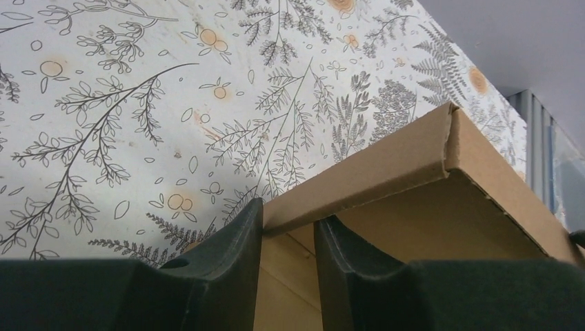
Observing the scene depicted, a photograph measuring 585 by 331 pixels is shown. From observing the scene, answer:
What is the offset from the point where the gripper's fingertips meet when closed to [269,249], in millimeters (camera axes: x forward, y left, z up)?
(33, 13, -31)

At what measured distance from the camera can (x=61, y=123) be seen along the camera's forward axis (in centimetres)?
15.0

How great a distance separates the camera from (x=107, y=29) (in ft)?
0.57

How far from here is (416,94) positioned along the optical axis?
0.32 meters

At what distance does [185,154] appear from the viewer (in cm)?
17.8

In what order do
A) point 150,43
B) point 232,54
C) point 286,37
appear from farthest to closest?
point 286,37 → point 232,54 → point 150,43

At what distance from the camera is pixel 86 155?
0.15 meters

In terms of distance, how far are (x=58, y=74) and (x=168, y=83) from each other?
0.179 feet

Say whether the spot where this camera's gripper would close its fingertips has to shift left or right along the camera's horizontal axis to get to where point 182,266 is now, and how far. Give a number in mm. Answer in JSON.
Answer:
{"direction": "left", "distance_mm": 24}

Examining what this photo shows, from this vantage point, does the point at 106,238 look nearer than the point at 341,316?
No

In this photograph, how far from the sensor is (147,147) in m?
0.17

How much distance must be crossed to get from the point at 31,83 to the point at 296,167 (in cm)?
15.6

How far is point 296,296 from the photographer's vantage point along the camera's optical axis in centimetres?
18.5

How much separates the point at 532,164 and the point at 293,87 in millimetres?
397

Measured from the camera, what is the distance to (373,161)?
10.3 centimetres

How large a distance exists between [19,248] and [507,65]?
0.60 m

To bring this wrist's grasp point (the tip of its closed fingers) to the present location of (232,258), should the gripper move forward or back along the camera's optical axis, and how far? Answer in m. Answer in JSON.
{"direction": "back", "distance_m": 0.071}

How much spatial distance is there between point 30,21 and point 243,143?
0.13 metres

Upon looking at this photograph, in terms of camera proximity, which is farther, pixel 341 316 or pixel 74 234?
pixel 74 234

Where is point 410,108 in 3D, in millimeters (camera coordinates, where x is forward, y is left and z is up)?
(306, -121, 62)

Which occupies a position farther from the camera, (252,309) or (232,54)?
(232,54)

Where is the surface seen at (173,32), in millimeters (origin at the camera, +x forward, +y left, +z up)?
(194, 79, 90)

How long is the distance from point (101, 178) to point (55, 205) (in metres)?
0.02

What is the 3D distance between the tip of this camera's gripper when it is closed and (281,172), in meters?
0.06

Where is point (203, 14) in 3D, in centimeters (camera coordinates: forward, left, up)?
(20.9, 6.4, 10.9)

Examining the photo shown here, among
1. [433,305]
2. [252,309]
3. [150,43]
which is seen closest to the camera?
[433,305]

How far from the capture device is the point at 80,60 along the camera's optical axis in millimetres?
162
